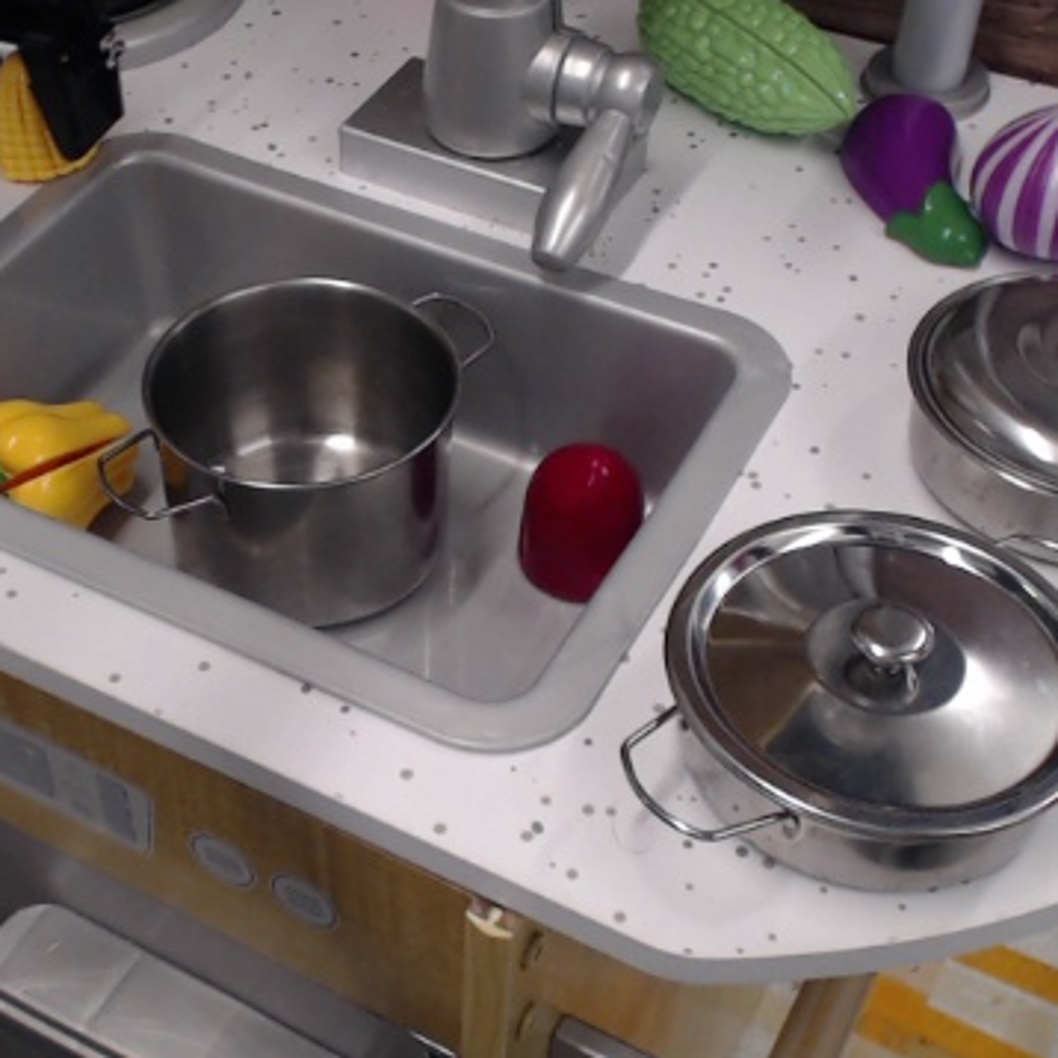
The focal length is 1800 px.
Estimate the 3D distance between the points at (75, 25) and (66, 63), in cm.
1.2
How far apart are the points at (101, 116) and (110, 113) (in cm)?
0.4
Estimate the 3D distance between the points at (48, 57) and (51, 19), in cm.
1.2
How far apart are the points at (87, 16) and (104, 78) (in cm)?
4.2
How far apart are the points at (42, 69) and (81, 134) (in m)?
0.03
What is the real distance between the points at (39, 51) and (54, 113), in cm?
2.7
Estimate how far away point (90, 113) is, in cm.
58.4
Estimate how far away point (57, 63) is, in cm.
55.0
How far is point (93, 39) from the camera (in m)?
0.55
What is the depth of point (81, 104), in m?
0.58
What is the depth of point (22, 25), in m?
0.56
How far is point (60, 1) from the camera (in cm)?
53.5
